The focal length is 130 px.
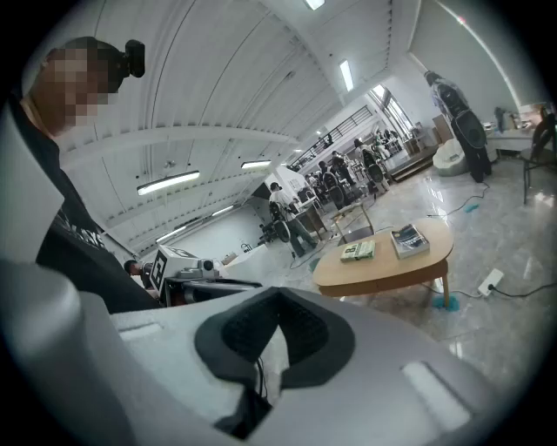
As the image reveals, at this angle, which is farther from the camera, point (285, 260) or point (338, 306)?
point (285, 260)

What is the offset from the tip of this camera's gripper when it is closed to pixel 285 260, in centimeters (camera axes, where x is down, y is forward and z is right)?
(89.3, 309.8, 15.3)

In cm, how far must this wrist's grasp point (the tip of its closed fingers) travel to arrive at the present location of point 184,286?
14.2

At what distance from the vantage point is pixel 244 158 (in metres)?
3.587

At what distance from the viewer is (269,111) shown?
2294 mm

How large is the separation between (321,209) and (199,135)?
450.1 cm

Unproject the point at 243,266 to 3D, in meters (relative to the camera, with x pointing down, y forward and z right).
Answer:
(1.070, 3.045, -0.897)

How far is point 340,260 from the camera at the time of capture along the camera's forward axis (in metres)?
0.974

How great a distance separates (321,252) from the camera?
244.1 centimetres

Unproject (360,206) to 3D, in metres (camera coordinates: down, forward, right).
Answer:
(-0.168, 1.222, 0.831)

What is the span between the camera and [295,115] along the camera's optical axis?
9.396 feet

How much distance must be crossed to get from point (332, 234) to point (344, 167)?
384.4cm

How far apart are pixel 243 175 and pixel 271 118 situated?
2.423 m

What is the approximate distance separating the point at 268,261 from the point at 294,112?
3895 millimetres

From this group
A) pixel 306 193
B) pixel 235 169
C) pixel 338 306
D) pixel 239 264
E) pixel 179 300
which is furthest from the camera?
pixel 306 193

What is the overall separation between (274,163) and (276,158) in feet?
0.615

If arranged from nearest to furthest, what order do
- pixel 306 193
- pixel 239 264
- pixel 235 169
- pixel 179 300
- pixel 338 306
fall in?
pixel 338 306
pixel 179 300
pixel 239 264
pixel 235 169
pixel 306 193

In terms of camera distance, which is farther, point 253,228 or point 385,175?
point 253,228

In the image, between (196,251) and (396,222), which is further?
(196,251)

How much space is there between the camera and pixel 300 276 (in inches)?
82.25

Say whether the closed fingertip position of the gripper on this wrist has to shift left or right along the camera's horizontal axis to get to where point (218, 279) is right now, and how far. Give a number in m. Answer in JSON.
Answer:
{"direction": "left", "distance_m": 0.098}

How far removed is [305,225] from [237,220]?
3.300 m

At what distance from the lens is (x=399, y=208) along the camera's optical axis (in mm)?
1802

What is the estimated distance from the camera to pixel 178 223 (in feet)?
13.877

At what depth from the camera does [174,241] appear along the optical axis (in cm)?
453.0

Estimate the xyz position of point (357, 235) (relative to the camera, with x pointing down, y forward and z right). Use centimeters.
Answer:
(14.1, 126.7, 81.6)

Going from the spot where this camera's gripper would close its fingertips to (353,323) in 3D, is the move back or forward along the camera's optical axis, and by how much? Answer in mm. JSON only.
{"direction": "back", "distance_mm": 51}
